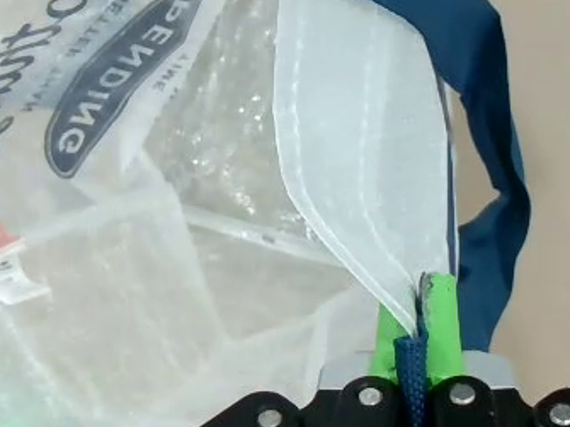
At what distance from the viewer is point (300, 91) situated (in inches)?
4.66

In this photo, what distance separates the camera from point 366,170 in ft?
0.410

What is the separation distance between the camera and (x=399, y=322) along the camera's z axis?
12.4cm

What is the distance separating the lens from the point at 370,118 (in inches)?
4.89

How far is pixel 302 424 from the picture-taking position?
9.6 centimetres

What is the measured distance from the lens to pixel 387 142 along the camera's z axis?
4.97 inches

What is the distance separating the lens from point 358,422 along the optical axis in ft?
0.305
